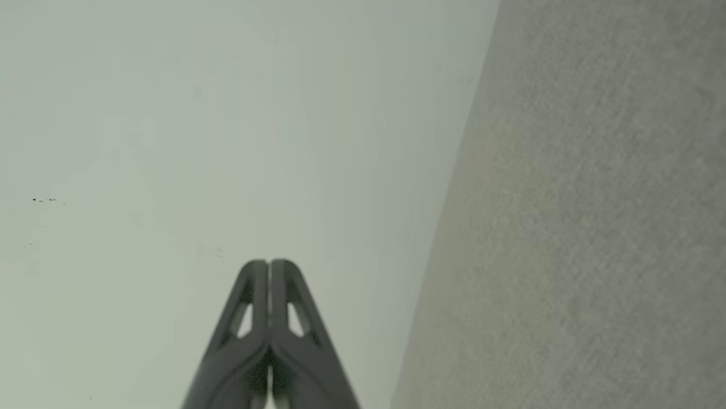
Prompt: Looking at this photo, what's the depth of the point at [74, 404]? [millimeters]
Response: 733 mm.

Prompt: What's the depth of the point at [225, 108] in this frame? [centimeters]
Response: 59.2 cm.

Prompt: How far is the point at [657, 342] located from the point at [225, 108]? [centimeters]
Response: 51.5 cm.

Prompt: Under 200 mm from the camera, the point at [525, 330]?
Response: Nope.

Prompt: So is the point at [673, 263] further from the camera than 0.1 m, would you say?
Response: Yep.

